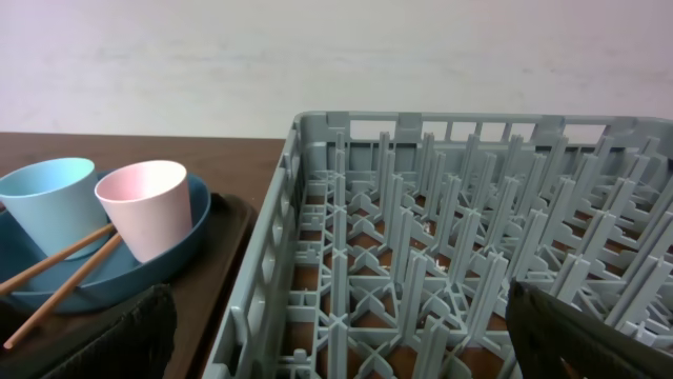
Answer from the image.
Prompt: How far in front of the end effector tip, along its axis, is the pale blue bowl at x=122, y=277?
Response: 13.7 cm

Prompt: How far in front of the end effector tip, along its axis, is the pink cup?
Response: 18.2 cm

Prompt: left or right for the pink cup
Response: left

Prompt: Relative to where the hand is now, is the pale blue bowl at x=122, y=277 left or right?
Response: left

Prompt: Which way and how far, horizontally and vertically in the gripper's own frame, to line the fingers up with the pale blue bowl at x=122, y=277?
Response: left 16.4 cm / down 10.1 cm

